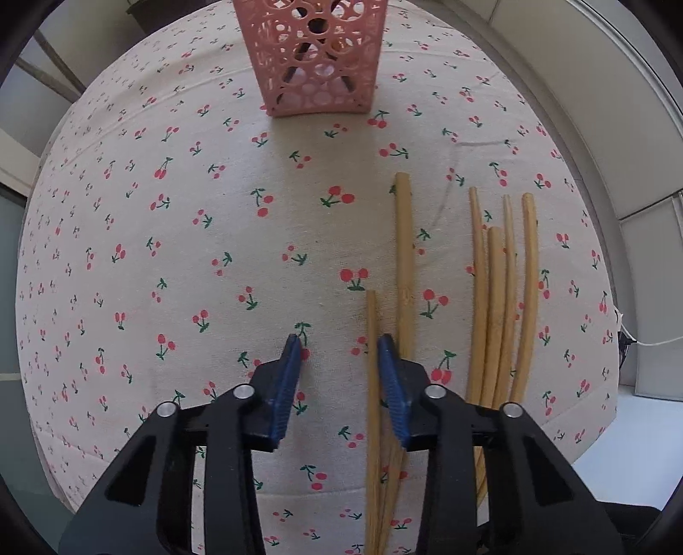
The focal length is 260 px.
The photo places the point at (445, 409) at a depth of 6.8 cm.
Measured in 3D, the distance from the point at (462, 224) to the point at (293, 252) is 9.4 cm.
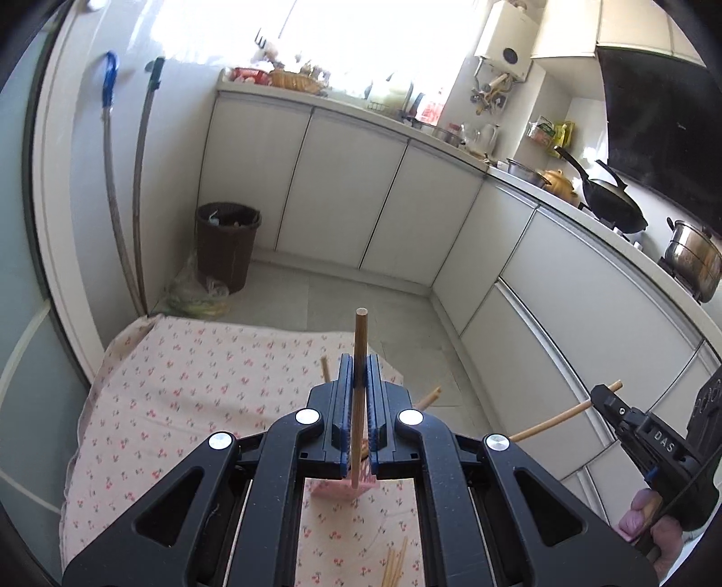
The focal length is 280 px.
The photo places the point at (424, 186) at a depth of 111.0 cm.
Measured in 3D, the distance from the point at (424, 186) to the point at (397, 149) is 20.3 cm.
